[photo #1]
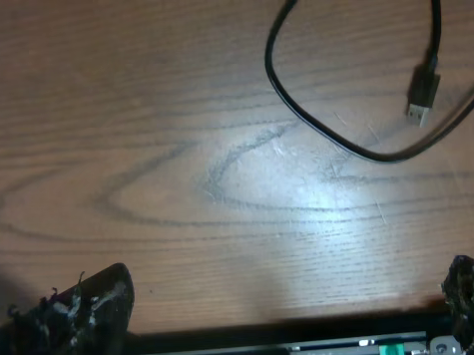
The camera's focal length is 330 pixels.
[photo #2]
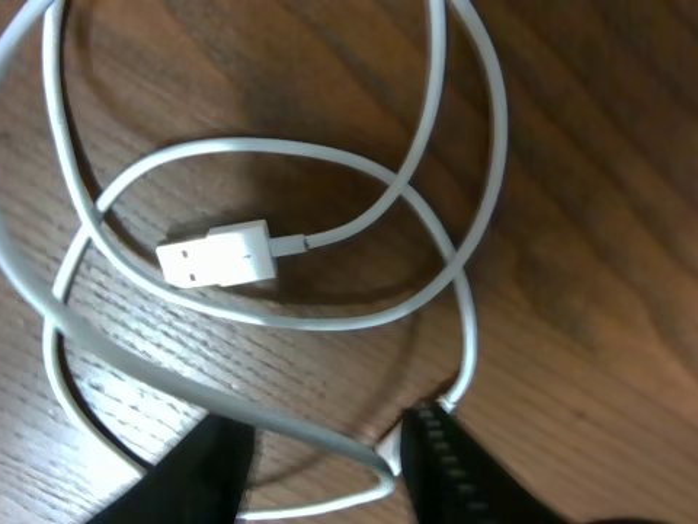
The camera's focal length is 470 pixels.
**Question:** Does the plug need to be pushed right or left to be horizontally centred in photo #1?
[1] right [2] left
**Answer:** 2

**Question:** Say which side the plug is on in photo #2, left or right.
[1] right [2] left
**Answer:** 2

